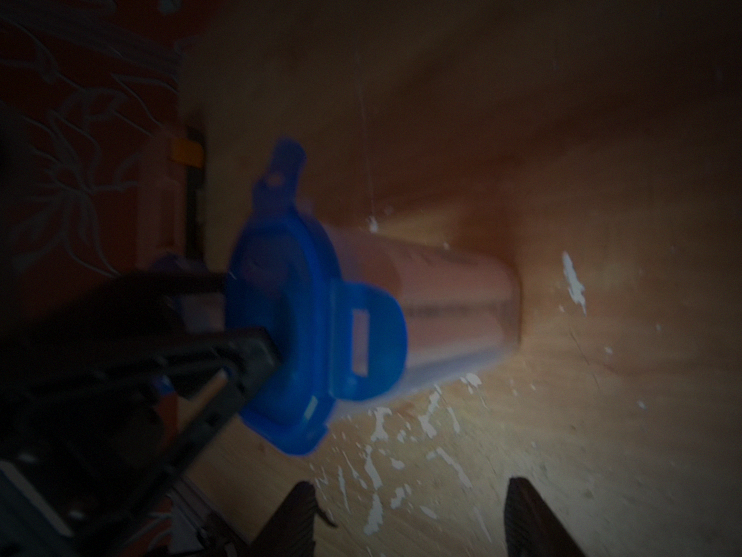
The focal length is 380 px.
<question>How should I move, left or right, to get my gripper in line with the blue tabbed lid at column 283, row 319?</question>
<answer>left</answer>
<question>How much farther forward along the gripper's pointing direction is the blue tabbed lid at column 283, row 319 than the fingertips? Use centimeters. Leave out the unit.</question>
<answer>5.3</answer>
